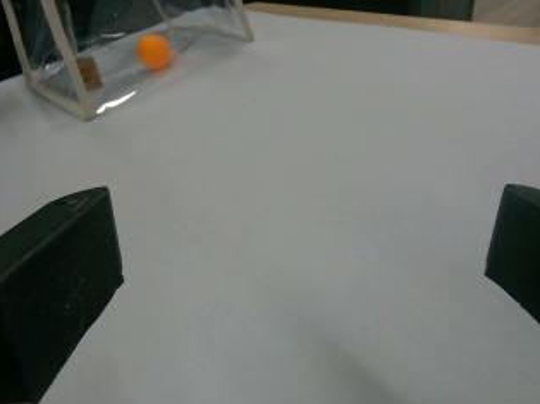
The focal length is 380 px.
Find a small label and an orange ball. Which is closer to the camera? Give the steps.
Small label: pixel (85, 62), depth ≈ 36.9 cm
Orange ball: pixel (153, 48), depth ≈ 45.8 cm
Compare the depths: 36.9 < 45.8
Closer to the camera: small label
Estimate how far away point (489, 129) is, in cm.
26.0
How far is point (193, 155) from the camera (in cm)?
30.1
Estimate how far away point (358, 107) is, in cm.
31.5
